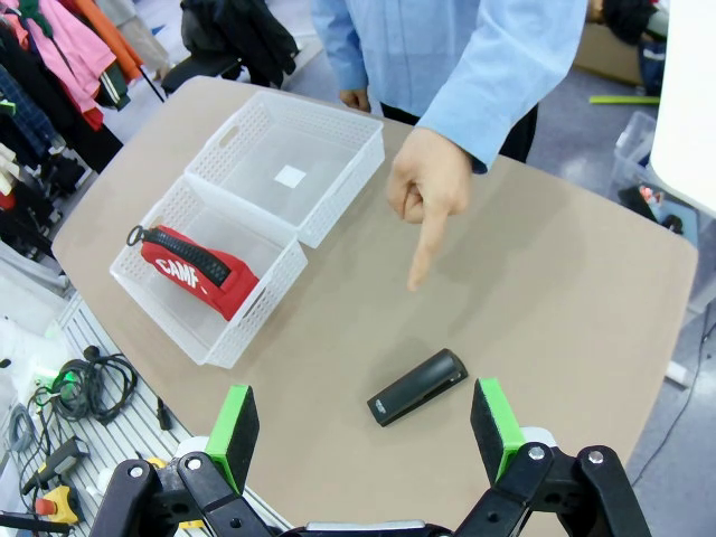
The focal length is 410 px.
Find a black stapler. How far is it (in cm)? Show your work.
Position in the image: (416, 386)
Edges: (372, 415), (460, 360)
Size in the image = sqrt((460 - 372)**2 + (415 - 360)**2) = 104 px
True size ~ 11.6 cm
Distance = focal length * true size / size in the image = 410 * 11.6 / 104 = 45.7 cm
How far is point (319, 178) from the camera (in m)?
0.656
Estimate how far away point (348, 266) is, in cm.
57.1
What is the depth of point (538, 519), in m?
0.369
